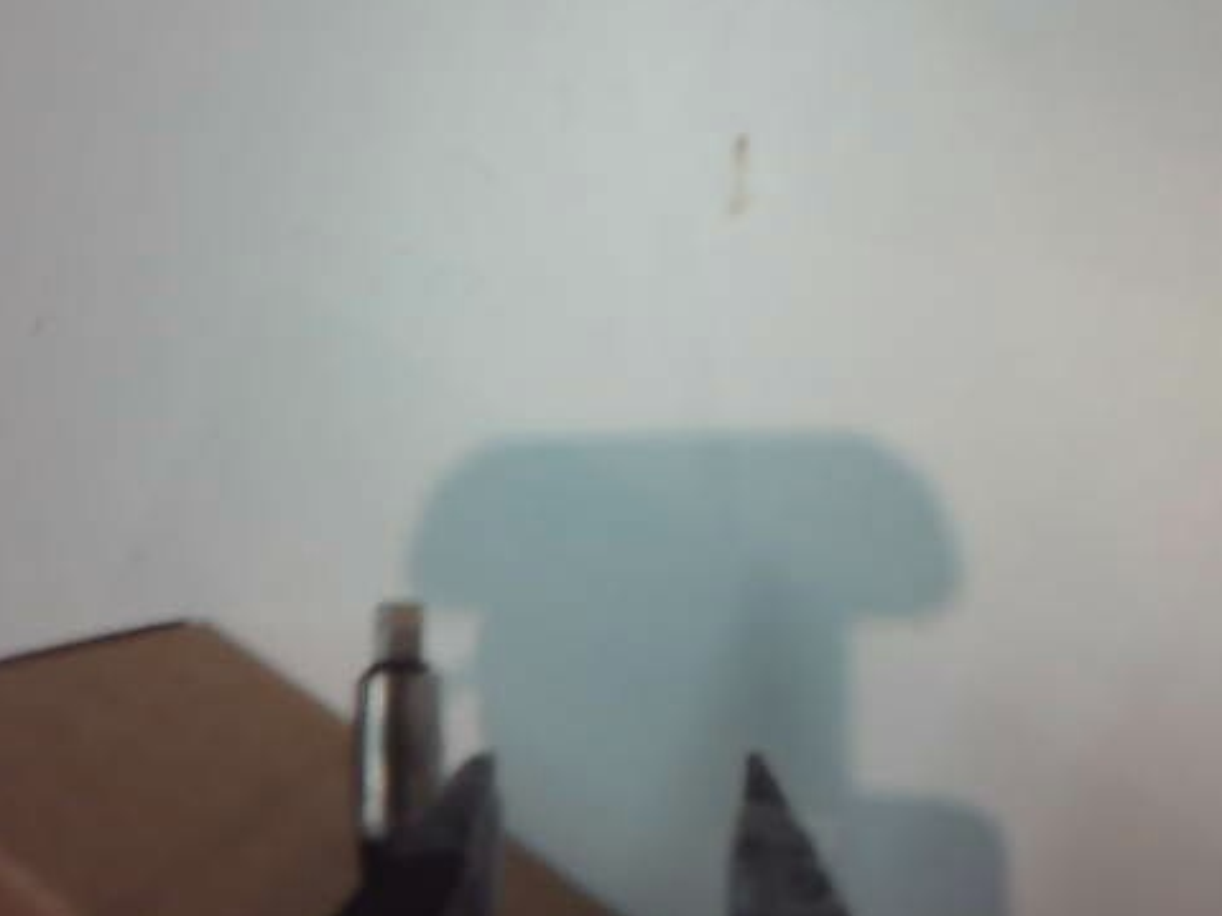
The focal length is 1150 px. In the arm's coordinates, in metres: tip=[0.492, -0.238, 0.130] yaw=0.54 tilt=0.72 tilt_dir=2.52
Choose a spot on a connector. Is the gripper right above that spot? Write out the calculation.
Connector: at (399, 728)
Going straight down, the gripper lands at: (855, 651)
Offset right in the image ≈ -0.035 m
Offset up in the image ≈ -0.002 m
Image right, in the arm's axes = (cos(yaw), sin(yaw)) = (cos(0.54), sin(0.54)) = (0.858, 0.514)
Image up, in the arm's axes = (-sin(yaw), cos(yaw)) = (-0.514, 0.858)
Move = offset right * image right + offset up * image up = -0.035 * (0.858, 0.514) + (-0.002) * (-0.514, 0.858) = (-0.029, -0.020) m
Goal = tip + move = (0.492, -0.238) + (-0.029, -0.020) = (0.463, -0.258) m
Length of the move = sqrt((-0.029)^2 + (-0.020)^2) = 0.035 m
Lined up (within 0.02 m)? 0.035 >= 0.02, so no
